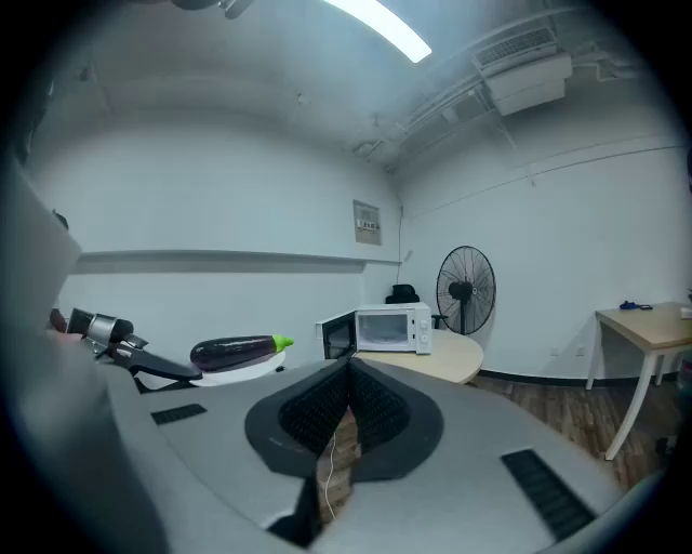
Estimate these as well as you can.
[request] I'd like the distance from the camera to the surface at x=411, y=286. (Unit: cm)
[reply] Looks like 219.8 centimeters.
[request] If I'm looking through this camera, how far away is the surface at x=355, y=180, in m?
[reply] 1.986 meters from the camera.
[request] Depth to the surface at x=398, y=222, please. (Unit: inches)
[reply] Close to 95.3 inches.
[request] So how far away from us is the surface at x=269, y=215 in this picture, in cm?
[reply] Its depth is about 133.2 centimeters.
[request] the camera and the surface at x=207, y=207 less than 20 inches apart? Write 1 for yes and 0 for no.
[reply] 0
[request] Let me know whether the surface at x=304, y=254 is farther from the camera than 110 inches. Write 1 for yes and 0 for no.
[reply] 0
